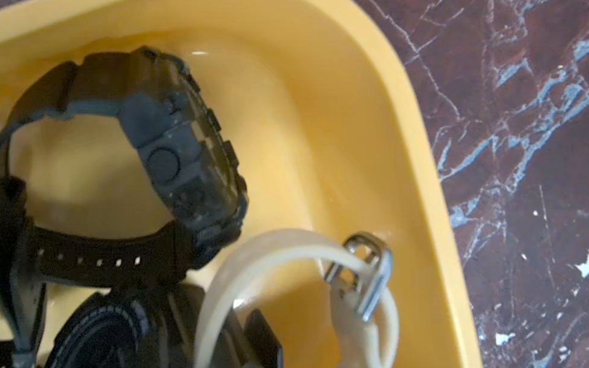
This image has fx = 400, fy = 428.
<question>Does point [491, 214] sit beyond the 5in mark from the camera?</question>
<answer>yes</answer>
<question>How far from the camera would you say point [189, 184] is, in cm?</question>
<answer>10cm</answer>
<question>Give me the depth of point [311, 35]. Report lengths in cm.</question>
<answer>10cm</answer>
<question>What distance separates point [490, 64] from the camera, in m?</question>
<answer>0.18m</answer>
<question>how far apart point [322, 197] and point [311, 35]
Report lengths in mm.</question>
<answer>72mm</answer>
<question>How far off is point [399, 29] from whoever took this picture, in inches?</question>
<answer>7in</answer>
